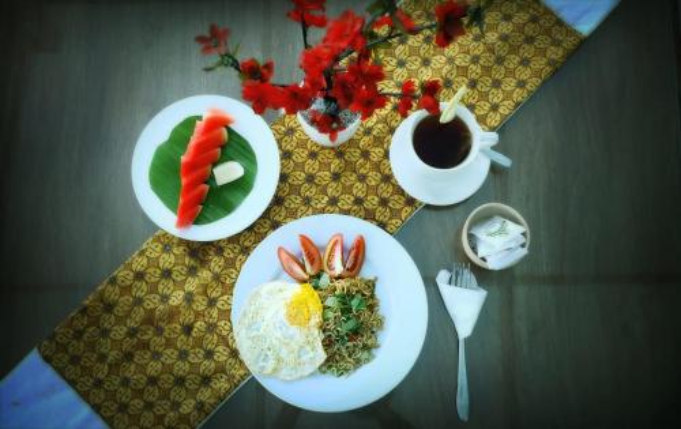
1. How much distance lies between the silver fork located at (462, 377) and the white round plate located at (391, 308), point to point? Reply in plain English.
The silver fork located at (462, 377) and the white round plate located at (391, 308) sit about 5.1 inches from each other.
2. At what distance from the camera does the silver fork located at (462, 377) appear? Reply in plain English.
From where the picture was taken, the silver fork located at (462, 377) is about 36.3 inches away.
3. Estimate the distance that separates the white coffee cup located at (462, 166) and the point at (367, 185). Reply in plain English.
Measured in 3D, the distance from the white coffee cup located at (462, 166) to the point at (367, 185) is 6.2 inches.
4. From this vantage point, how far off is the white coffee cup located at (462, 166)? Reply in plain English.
The white coffee cup located at (462, 166) has a depth from the camera of 33.0 inches.
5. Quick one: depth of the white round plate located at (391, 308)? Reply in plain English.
The white round plate located at (391, 308) sits 35.5 inches from the camera.
